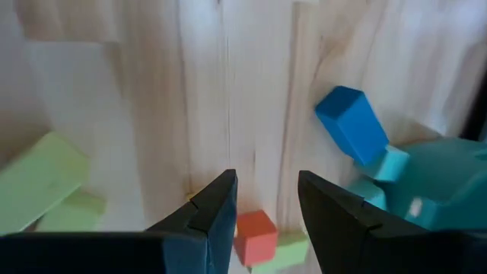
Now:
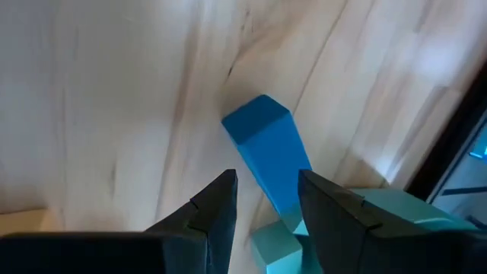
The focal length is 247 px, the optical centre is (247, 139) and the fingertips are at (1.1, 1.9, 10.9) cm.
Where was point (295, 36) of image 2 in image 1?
[352, 43]
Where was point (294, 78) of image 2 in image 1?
[355, 70]
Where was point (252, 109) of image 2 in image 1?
[334, 96]
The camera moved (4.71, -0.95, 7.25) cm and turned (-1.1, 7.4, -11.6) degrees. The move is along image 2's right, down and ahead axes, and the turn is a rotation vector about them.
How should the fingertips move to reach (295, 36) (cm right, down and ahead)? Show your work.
Same point in image 1: (352, 43)
Lens distortion: small
Corrected for the turn = (352, 43) rotated by (1.1, -7.4, 11.6) degrees = (333, 61)
Parallax in x = 333 - 295 = 38 px
Pixels from centre = 333 - 247 = 86 px
Depth = (focal length × move right - pixels from centre × move ahead) / parallax = (247 × 4.71 - 86 × 7.25) / 38 = (1163.37 - 623.5) / 38 = 539.87 / 38 = 14.2 cm
Right of the camera = (x - centre x) × depth / focal length = (295 - 247) × 14.2 / 247 = 2.8 cm
Down from the camera = (y - centre y) × depth / focal length = (36 - 139) × 14.2 / 247 = -5.9 cm
From the fingertips = (right, down, depth) - fingertips = (2.8, -5.9, 14.2) - (1.1, 1.9, 10.9) = (1.7, -7.8, 3.3) cm
If I closed now, would that point be between the fingertips? no
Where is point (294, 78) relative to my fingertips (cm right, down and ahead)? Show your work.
Same point in image 1: (355, 70)
Lens distortion: small
Corrected for the turn = (355, 70) rotated by (1.1, -7.4, 11.6) degrees = (331, 87)
Parallax in x = 331 - 294 = 37 px
Pixels from centre = 331 - 247 = 84 px
Depth = (focal length × move right - pixels from centre × move ahead) / parallax = (247 × 4.71 - 84 × 7.25) / 37 = (1163.37 - 609) / 37 = 554.37 / 37 = 15.0 cm
Right of the camera = (x - centre x) × depth / focal length = (294 - 247) × 15.0 / 247 = 2.9 cm
Down from the camera = (y - centre y) × depth / focal length = (78 - 139) × 15.0 / 247 = -3.7 cm
From the fingertips = (right, down, depth) - fingertips = (2.9, -3.7, 15.0) - (1.1, 1.9, 10.9) = (1.8, -5.6, 4.1) cm
If I closed now, would that point be between the fingertips? no
